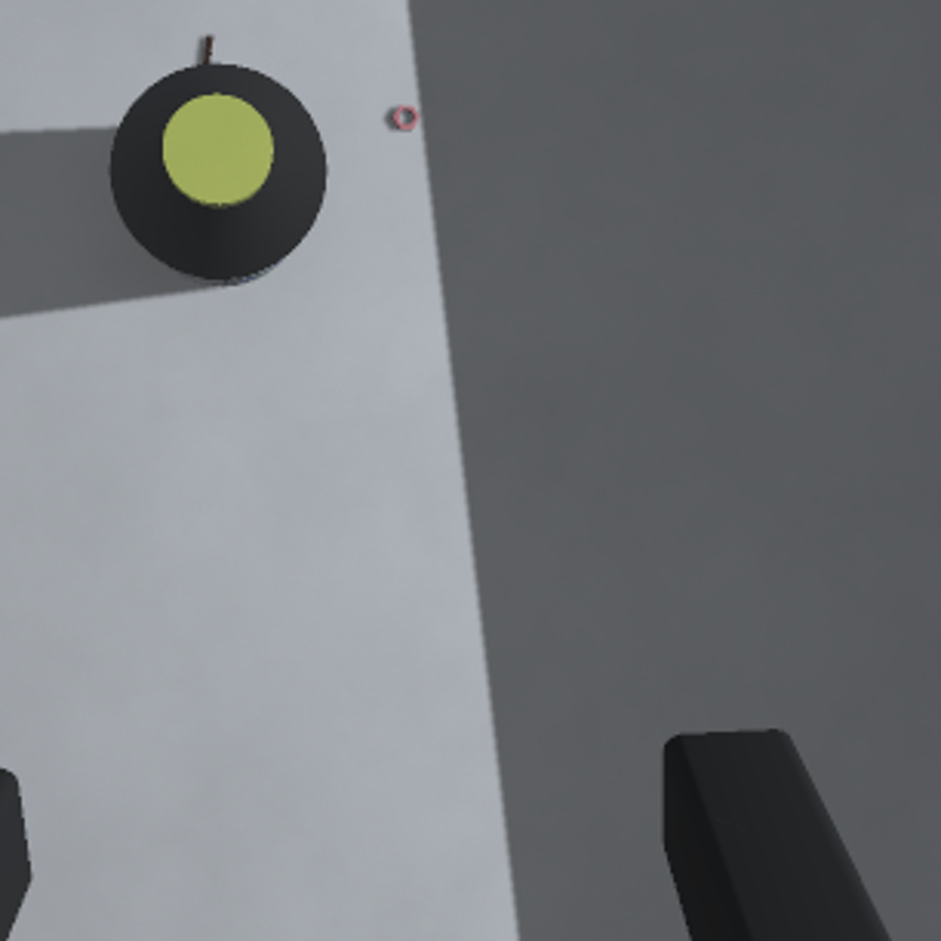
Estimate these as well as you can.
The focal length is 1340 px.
the bottle horizontal offset from tool tip ... Left 4.5 cm.
end effector to the bottle axial ... 25.4 cm.
gripper-frame vertical shift to the bottle ... Up 2.2 cm.
jaws-to-pixel 192,90 translation ... Left 5.9 cm, up 4.0 cm and forward 29.7 cm.
pixel 69,210 L/R of the jaws ... Left.
